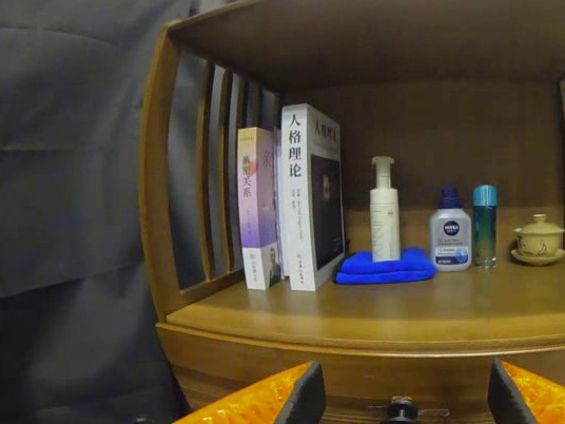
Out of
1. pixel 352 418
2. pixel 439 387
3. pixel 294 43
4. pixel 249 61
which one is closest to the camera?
pixel 439 387

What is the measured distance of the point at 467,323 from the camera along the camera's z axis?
0.27 meters

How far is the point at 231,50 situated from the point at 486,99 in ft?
1.45

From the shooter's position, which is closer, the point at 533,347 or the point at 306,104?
the point at 533,347

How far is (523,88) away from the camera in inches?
18.66

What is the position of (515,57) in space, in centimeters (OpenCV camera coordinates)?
(31.8, -28.1, 38.2)

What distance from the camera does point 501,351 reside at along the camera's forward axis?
0.21 metres

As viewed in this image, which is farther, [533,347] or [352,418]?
[352,418]

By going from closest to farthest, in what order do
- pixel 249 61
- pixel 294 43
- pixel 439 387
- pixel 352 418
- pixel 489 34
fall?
pixel 439 387
pixel 352 418
pixel 489 34
pixel 294 43
pixel 249 61

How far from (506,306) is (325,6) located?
424 mm

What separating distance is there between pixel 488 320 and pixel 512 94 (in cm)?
48.0

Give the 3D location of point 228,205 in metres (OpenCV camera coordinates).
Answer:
(-0.080, -0.012, 0.499)

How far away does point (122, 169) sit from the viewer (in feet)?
2.96

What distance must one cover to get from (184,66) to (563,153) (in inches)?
42.76

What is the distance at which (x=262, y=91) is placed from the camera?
2.083 ft

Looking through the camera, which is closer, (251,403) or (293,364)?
(251,403)

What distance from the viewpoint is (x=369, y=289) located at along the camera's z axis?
16.13 inches

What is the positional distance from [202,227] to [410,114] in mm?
413

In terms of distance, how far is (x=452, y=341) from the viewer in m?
0.24

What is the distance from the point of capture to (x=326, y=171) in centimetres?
50.6

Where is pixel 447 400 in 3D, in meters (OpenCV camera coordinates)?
(0.123, 0.184, 0.226)

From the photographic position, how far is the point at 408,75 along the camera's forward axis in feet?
1.75

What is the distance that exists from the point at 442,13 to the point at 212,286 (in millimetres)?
476
